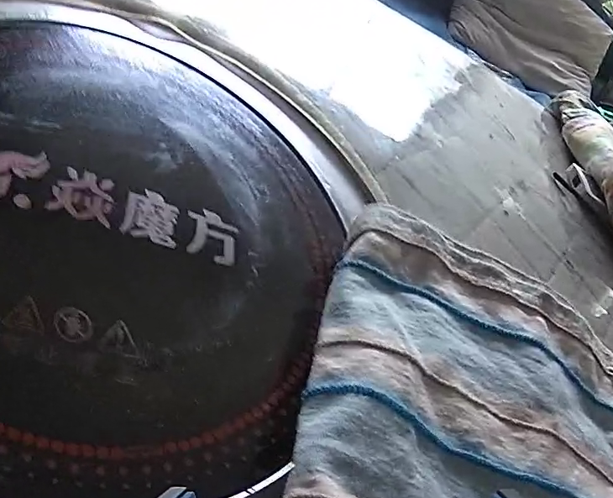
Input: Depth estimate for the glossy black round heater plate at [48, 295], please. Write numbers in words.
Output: Eighteen centimetres
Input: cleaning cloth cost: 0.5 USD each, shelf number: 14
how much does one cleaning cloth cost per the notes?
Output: 0.5 USD
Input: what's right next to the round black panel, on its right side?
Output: A striped cloth is next to the round black panel.
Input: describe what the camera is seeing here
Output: A glossy black round panel with Chinese characters and warning symbols, a grey, blue and brownish striped cloth beside it, and a sunlit grey surface with some other items behind.
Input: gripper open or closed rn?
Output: Open, tips are apart
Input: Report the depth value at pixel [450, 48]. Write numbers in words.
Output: Fifty-five centimetres
